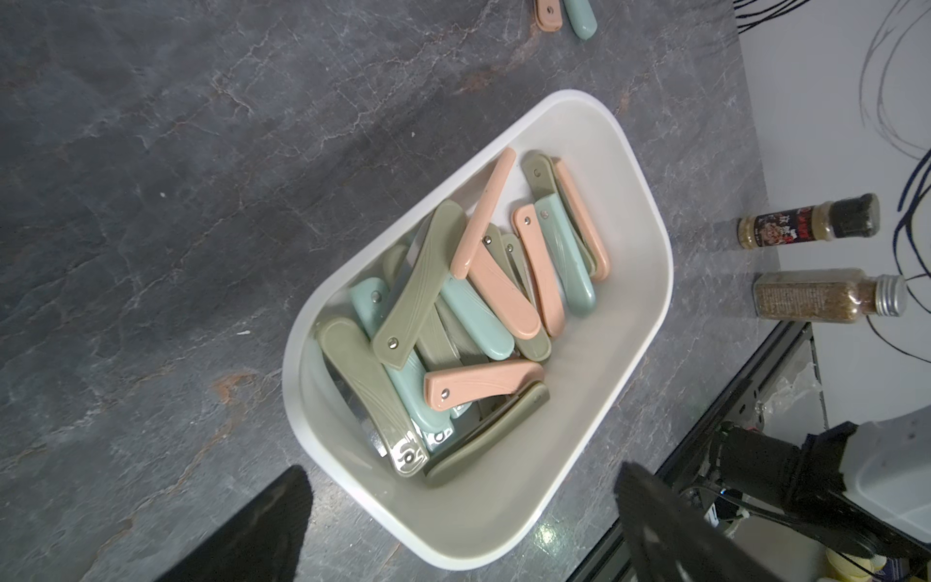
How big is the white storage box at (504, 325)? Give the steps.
Physical span ≈ 24.5 cm
Opposite edges: (345, 489), (645, 180)
Apparent span = √((645 − 345)² + (489 − 180)²) = 431 px
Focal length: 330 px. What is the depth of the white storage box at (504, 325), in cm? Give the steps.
Distance from the camera = focal length × physical span ÷ apparent span = 330 × 24.5 ÷ 431 = 18.8 cm
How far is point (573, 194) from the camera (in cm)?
24.8
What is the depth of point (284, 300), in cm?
18.2
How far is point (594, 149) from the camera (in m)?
0.23
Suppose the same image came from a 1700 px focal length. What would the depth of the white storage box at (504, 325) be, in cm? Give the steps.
Distance from the camera = focal length × physical span ÷ apparent span = 1700 × 24.5 ÷ 431 = 96.6 cm
